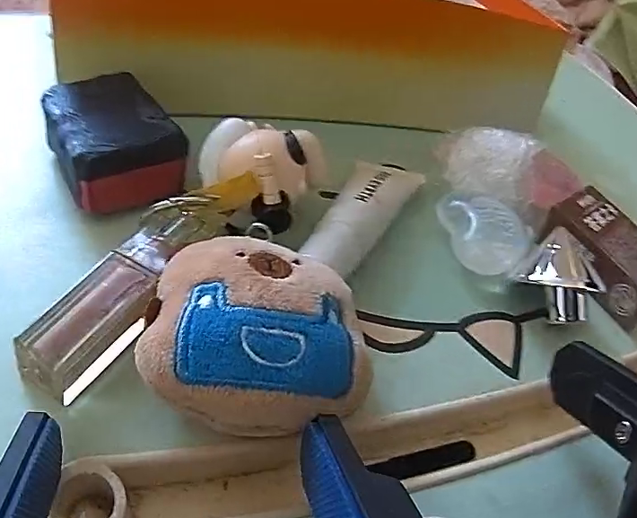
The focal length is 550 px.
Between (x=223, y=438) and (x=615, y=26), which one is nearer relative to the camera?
(x=223, y=438)

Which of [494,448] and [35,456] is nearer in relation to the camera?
[35,456]

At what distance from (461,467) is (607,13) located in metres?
0.92

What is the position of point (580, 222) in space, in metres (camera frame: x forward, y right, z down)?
(0.205, 0.107, -0.015)

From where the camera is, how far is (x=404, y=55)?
0.763 ft

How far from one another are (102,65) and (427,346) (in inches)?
6.62

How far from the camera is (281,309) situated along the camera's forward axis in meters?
0.12

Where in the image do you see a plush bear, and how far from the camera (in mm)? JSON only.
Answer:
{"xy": [255, 348], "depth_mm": 117}

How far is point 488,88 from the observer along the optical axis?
9.93 inches

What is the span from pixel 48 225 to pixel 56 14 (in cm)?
9.1

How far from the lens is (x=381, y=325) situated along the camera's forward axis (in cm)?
17.0

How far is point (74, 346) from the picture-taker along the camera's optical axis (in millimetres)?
122

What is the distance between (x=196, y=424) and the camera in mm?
131

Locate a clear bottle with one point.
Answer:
(89, 312)

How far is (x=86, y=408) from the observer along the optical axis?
0.13 m

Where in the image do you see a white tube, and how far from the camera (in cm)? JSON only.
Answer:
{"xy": [362, 214], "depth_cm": 18.0}

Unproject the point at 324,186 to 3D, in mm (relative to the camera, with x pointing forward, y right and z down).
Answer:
(215, 3, -28)

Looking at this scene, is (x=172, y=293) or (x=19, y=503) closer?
(x=19, y=503)

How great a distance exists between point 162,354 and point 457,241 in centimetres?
12.1

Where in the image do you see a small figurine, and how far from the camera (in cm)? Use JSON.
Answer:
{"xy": [264, 160], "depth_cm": 16.5}

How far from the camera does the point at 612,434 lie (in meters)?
0.12
